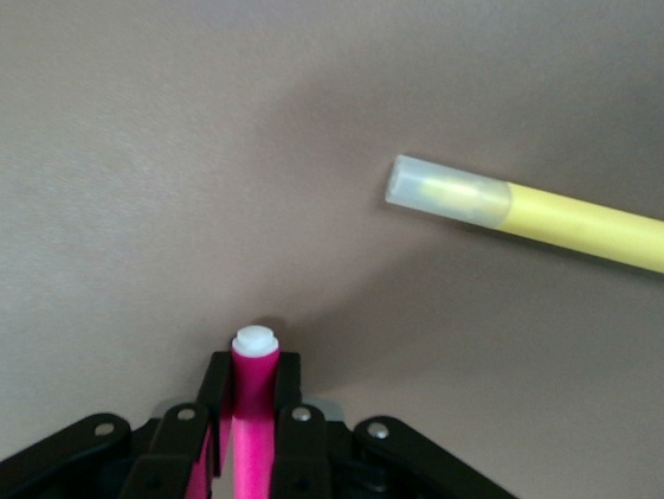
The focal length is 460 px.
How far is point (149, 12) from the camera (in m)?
0.150
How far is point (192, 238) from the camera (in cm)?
16.1
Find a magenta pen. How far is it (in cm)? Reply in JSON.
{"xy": [255, 404], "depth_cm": 15.0}
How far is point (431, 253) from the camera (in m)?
0.158
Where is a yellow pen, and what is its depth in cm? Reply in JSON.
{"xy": [535, 211], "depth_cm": 14.4}
